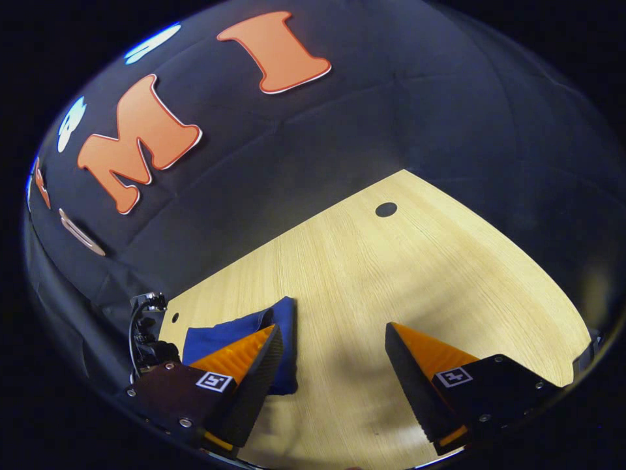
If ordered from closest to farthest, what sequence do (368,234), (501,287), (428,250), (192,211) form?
(501,287), (428,250), (368,234), (192,211)

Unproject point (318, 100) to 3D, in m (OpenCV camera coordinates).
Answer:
(0.006, -0.330, 0.363)

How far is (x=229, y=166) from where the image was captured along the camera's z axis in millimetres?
438

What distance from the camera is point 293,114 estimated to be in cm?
38.0

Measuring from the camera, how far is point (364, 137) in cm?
44.6

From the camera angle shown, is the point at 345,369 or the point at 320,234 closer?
the point at 345,369

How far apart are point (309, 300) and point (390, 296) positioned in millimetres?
151

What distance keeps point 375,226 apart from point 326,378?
0.340 meters

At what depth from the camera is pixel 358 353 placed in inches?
9.48

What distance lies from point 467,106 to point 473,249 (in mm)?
349

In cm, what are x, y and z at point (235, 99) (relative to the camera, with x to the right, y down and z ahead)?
(-16.8, -31.8, 32.5)

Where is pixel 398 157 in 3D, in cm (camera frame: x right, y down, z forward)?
(23.0, -24.2, 50.1)

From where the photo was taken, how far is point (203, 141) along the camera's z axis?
37.4 cm

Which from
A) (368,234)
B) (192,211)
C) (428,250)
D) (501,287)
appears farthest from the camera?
(192,211)

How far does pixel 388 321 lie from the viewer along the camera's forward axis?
0.849ft

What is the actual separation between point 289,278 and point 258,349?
0.351 m

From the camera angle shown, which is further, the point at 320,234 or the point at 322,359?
the point at 320,234

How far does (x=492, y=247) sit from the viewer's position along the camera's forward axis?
9.65 inches

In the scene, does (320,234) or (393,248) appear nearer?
(393,248)

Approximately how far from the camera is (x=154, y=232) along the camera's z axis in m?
0.507

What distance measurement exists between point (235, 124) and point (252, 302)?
459mm

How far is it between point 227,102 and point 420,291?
0.535 metres

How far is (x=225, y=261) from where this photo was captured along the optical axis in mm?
657
